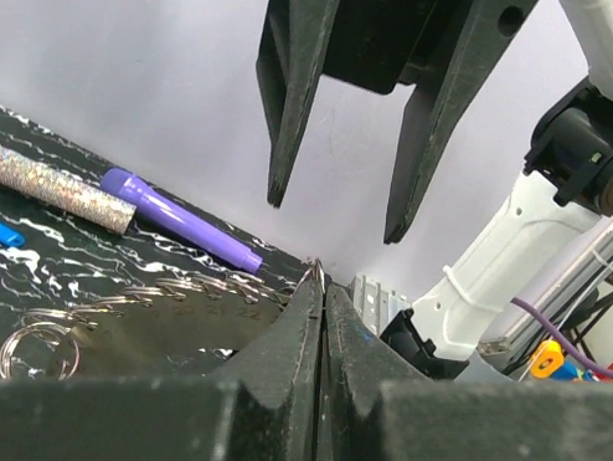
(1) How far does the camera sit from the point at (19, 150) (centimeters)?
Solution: 66.3 cm
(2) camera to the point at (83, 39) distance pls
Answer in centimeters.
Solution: 70.5 cm
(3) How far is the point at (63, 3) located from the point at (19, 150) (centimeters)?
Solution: 21.6 cm
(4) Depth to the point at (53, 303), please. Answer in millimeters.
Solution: 490 mm
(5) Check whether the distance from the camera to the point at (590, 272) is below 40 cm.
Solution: no
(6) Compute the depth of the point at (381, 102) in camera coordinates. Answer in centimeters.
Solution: 68.1 cm
